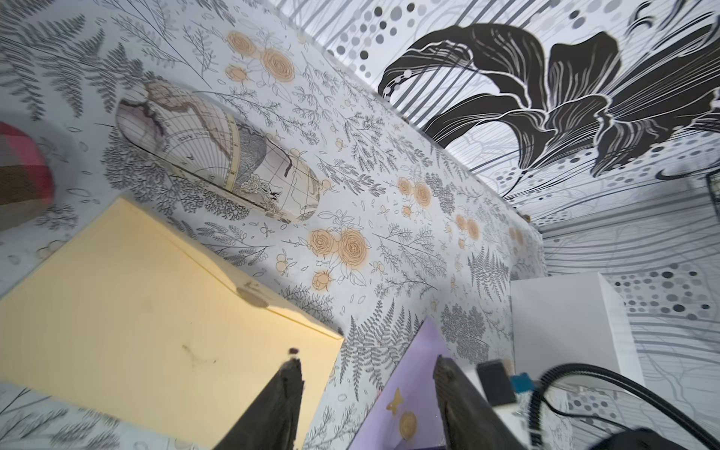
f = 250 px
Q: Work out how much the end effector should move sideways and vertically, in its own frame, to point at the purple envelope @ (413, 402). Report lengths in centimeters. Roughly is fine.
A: Right: 6 centimeters, down: 23 centimeters.
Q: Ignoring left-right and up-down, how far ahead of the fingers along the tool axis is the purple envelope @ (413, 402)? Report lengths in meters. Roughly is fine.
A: 0.12 meters.
